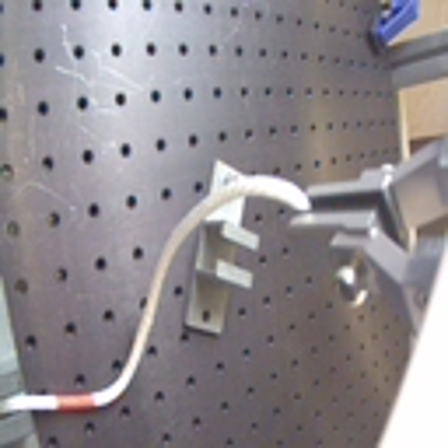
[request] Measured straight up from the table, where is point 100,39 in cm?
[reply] 0.0 centimeters.
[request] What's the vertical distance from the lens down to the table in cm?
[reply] 21.7 centimeters.
